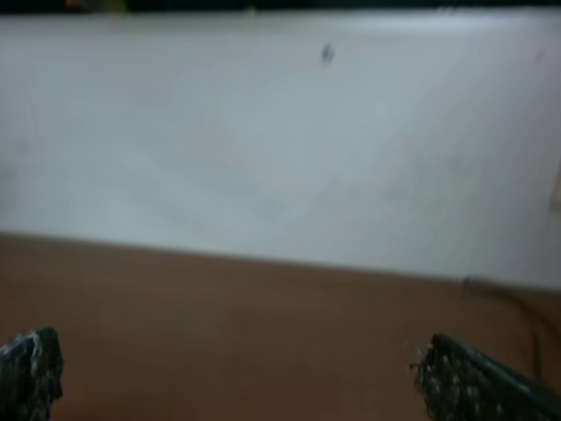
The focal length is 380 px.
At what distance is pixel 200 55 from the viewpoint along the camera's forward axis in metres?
0.571

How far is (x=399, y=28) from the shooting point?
0.534 meters

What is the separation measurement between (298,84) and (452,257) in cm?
36.9

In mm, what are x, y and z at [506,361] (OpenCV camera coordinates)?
(257, 173, 454)

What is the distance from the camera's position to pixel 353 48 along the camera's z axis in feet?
1.796

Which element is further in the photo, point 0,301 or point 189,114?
point 189,114

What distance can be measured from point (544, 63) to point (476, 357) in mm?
592

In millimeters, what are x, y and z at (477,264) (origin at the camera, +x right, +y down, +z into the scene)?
(313, 87, 635)

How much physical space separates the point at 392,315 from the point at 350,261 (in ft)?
0.471

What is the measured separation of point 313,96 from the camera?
0.574 meters

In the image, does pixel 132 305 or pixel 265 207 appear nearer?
pixel 132 305

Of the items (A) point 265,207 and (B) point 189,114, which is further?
(A) point 265,207

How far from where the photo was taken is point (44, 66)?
60.3 centimetres

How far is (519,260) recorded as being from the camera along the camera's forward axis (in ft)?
2.050

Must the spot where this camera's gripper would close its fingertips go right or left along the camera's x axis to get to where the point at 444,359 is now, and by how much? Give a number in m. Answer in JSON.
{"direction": "right", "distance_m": 0.046}

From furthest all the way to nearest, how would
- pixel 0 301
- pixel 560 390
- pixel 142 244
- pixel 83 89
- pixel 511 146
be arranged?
pixel 142 244 → pixel 83 89 → pixel 511 146 → pixel 0 301 → pixel 560 390

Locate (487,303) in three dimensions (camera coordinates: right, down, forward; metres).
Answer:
(0.298, 0.135, 0.574)

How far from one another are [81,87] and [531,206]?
73.6 centimetres

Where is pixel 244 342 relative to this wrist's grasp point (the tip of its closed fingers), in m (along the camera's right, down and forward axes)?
(-0.034, 0.122, 0.355)

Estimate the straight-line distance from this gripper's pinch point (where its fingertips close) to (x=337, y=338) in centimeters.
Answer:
40.3

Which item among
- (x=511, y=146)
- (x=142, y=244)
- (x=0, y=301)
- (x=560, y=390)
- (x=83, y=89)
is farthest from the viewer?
(x=142, y=244)

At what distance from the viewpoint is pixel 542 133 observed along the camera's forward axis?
56.1cm

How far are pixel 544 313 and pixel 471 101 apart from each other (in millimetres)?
313

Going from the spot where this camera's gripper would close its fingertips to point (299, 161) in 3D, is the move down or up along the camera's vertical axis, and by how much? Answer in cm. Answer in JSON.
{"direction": "up", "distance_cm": 11.2}

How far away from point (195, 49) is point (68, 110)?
0.837ft

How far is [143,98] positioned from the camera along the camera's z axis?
0.603m

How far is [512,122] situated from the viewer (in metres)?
0.559
